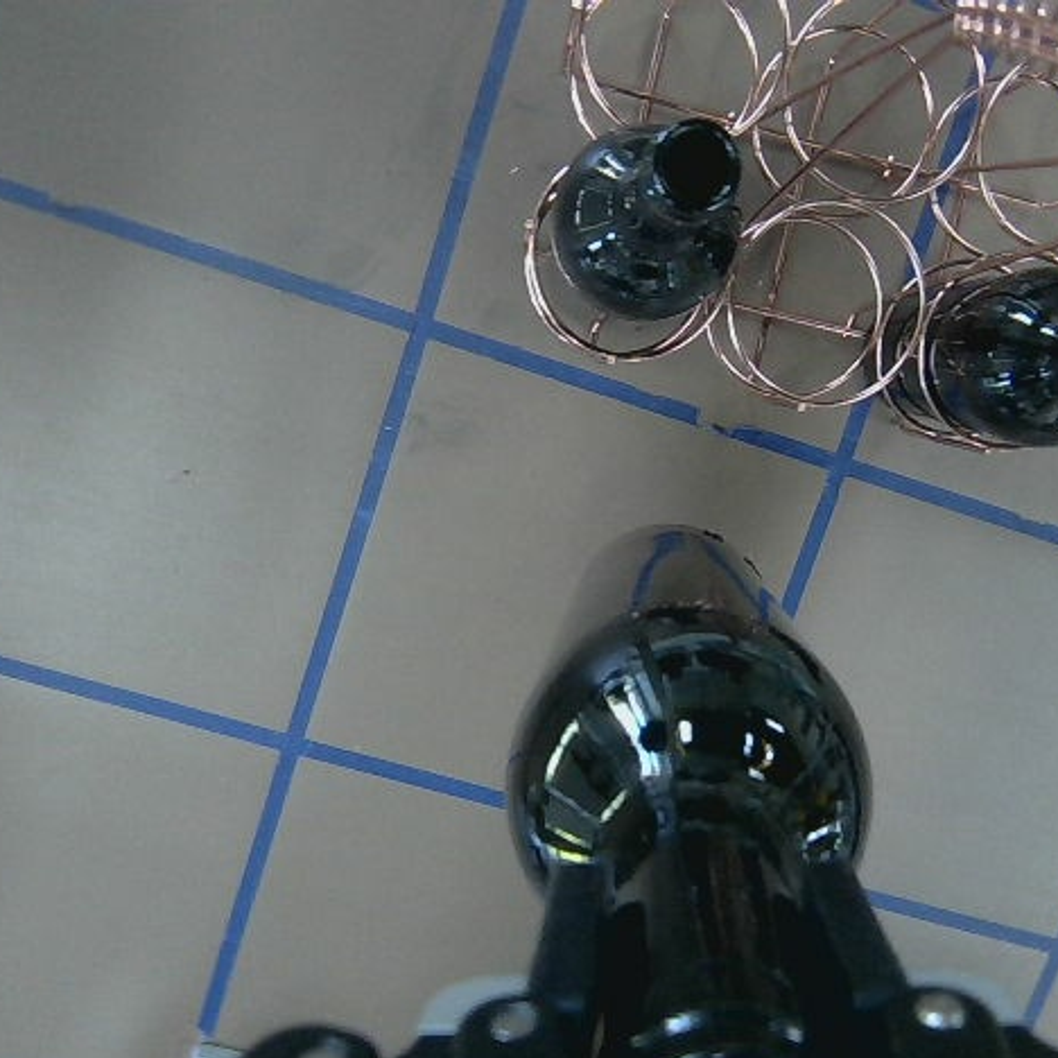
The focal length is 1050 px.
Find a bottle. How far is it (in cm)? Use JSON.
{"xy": [649, 175], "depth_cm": 29.7}
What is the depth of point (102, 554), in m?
0.550
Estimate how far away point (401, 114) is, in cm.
52.3
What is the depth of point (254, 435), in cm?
54.5
